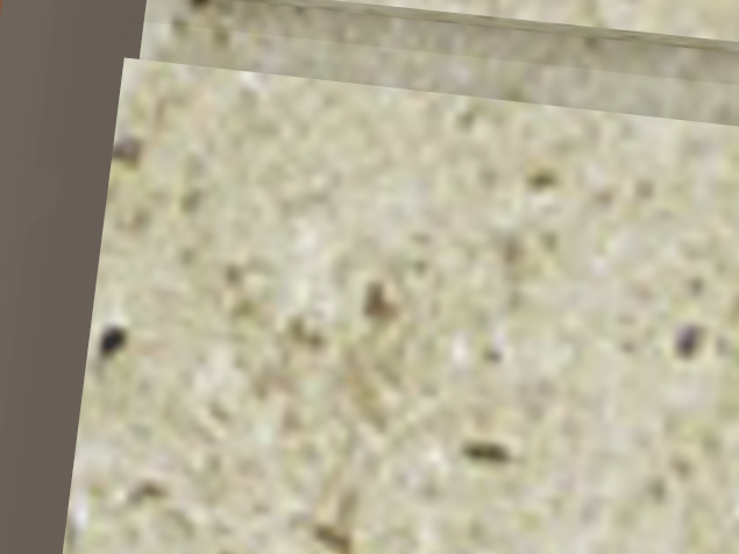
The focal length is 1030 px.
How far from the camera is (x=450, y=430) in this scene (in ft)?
0.81

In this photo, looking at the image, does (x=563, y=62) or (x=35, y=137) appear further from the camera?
(x=35, y=137)

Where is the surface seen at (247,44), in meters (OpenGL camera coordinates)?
(-0.03, 0.06, -0.26)

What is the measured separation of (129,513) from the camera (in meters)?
0.25

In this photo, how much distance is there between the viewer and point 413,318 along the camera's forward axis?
245 millimetres

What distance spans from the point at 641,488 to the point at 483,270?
0.20 ft

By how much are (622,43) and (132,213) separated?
126 millimetres

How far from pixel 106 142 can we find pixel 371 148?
12 cm

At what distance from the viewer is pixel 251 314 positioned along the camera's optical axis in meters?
0.25

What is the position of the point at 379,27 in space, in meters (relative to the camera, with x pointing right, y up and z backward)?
(0.00, 0.06, -0.25)

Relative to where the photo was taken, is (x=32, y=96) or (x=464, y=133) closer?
(x=464, y=133)

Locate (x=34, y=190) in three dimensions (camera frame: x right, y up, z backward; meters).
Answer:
(-0.11, 0.03, -0.33)

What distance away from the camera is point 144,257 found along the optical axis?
25 cm

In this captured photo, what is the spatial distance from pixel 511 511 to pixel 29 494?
17 centimetres

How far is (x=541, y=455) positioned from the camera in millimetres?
244

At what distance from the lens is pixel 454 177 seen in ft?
0.80

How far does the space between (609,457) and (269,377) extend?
8 centimetres

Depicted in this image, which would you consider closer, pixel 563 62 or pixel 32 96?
pixel 563 62

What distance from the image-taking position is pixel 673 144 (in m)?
0.24

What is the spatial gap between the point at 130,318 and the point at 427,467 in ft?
0.26

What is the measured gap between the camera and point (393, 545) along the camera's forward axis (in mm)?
248
